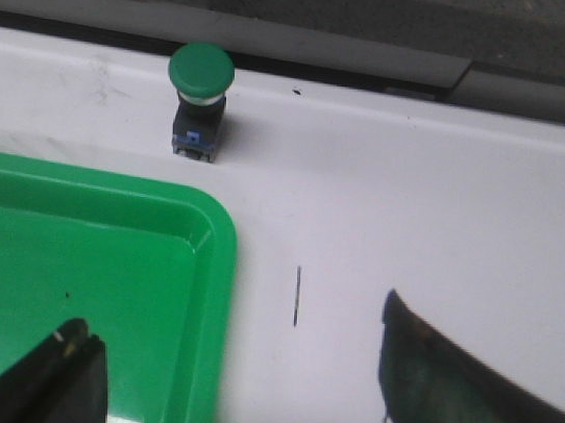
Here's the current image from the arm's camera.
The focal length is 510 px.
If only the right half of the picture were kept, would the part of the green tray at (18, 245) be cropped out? yes
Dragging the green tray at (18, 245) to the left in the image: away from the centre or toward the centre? away from the centre
